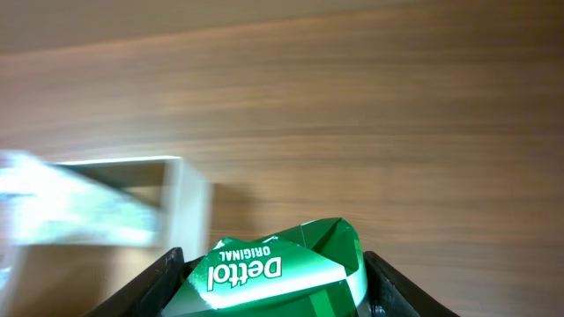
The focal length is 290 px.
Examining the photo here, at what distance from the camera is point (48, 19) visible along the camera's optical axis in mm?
507

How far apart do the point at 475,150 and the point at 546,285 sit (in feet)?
0.543

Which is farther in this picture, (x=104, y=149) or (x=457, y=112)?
(x=104, y=149)

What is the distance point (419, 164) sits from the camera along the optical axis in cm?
37.7

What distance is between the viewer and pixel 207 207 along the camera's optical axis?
39.9cm

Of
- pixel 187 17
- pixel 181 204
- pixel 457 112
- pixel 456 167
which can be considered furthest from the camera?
pixel 187 17

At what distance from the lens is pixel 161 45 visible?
53.6 centimetres

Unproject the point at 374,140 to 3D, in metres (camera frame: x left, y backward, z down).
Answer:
(-0.134, -0.400, -0.024)

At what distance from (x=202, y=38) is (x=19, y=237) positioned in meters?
0.437

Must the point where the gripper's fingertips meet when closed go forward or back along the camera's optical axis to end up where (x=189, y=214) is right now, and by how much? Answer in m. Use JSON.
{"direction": "forward", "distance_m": 0.241}

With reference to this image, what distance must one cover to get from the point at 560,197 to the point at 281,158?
0.341 metres

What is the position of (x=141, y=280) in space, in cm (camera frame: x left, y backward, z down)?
(3.3, -6.8, 3.0)

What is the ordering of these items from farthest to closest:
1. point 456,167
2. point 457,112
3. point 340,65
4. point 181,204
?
1. point 340,65
2. point 457,112
3. point 456,167
4. point 181,204

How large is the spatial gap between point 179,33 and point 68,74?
23.2 cm

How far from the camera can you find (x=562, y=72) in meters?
0.394

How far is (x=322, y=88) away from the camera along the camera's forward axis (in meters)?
0.445

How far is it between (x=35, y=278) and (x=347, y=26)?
1.848 feet

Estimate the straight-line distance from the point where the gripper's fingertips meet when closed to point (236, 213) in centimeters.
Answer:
30.6

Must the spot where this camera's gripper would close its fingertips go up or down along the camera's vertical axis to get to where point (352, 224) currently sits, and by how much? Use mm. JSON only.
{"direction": "down", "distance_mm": 50}

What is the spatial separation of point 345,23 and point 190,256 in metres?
0.436

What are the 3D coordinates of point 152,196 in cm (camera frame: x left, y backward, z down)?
(18.5, -41.9, 5.7)

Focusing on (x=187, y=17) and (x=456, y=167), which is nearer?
(x=456, y=167)

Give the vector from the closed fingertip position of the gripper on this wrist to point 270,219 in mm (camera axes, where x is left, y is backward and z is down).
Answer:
(10, -286, 48)

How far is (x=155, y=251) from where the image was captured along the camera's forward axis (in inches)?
15.28

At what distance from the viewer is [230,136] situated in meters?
0.439

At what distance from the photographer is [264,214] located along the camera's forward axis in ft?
1.264
